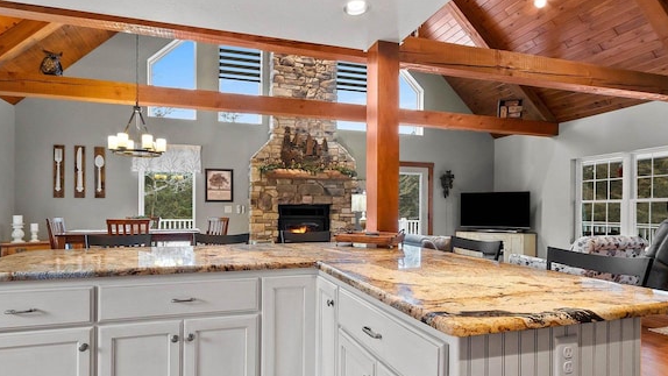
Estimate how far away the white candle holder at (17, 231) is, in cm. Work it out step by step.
Edges: (17, 217), (17, 242)
Real span ≈ 37.5 cm
Span in the image = 242 - 217 = 25 px
Focal length ≈ 410 px
Distance = focal length * real span / span in the image = 410 * 37.5 / 25 = 615.0 cm
